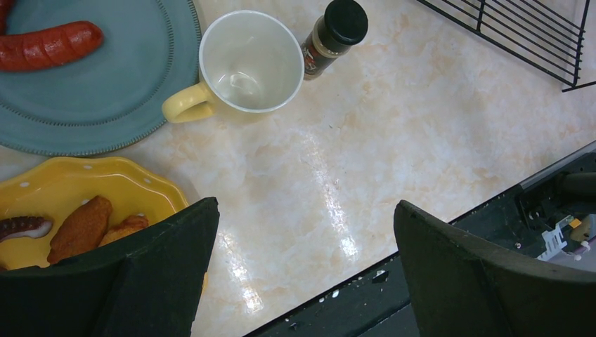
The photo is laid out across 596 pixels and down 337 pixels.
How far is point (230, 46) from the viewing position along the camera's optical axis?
26.8 cm

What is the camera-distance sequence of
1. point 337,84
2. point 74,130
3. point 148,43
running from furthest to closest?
point 337,84 → point 148,43 → point 74,130

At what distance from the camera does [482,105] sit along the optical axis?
0.443 meters

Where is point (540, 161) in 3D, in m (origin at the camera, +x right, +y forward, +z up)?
(0.379, 0.478, 0.012)

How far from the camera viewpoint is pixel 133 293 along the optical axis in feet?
0.258

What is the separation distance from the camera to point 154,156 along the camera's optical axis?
30.0 cm

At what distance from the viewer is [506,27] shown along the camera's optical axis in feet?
1.517

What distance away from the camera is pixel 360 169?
37.4cm

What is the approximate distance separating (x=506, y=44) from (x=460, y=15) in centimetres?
9.6

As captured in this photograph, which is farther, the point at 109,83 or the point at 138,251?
the point at 109,83

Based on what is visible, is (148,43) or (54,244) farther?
(148,43)

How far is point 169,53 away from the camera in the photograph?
0.968ft

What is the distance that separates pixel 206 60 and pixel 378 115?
0.226 metres

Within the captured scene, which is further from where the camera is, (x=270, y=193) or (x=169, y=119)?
(x=270, y=193)

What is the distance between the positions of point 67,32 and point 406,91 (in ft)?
1.201

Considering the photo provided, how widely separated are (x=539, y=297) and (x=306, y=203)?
0.298m

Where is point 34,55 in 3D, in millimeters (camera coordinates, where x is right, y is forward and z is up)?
(-218, 244, 92)

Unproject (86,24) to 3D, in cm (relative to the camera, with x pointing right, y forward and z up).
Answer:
(-18.8, 26.0, 12.5)

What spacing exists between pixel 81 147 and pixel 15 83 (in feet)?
0.246

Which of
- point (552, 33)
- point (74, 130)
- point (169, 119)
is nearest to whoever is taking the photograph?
point (169, 119)

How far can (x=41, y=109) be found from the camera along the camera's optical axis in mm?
261

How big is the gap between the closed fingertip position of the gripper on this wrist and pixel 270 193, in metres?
0.191

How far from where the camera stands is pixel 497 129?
1.481ft

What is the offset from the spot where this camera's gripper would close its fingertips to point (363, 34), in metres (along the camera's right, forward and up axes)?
(0.052, 0.111, 0.135)

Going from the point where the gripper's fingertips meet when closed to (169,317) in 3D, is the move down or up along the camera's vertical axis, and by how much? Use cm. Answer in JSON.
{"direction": "down", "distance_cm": 3.0}

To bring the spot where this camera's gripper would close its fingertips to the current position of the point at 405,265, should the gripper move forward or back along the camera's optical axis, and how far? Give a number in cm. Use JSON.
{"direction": "back", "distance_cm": 1.9}

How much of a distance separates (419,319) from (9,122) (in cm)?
33.2
